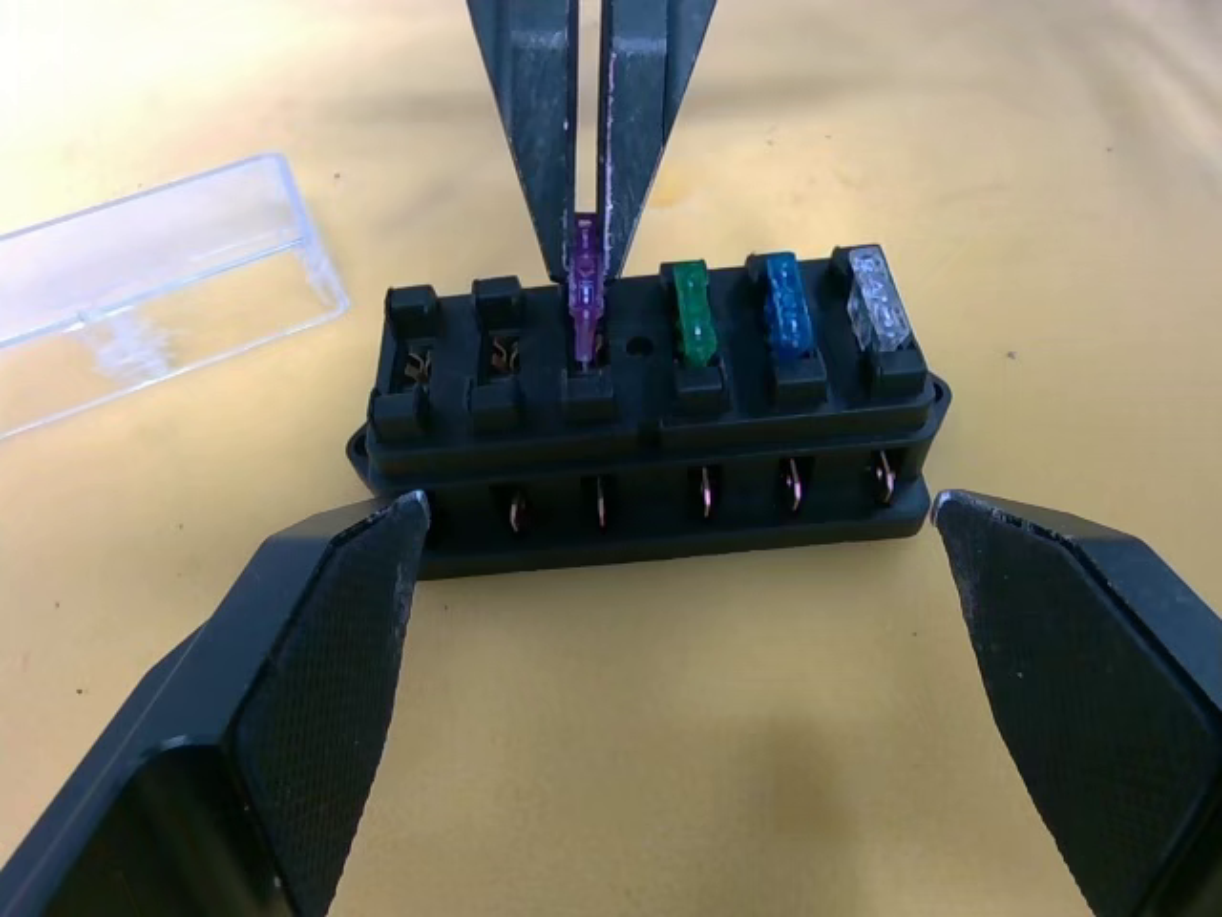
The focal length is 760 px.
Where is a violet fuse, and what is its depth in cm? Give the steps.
Pixel: (583, 289)
Endpoints: (587, 213), (587, 365)
Size in the image = 365 − 213 = 152 px
Physical size ≈ 2.5 cm
Distance from the camera = focal length × physical size / size in the image = 760 × 2.5 / 152 = 12.5 cm
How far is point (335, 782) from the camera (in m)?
0.071
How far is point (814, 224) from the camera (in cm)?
18.5
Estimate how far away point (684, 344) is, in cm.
12.7
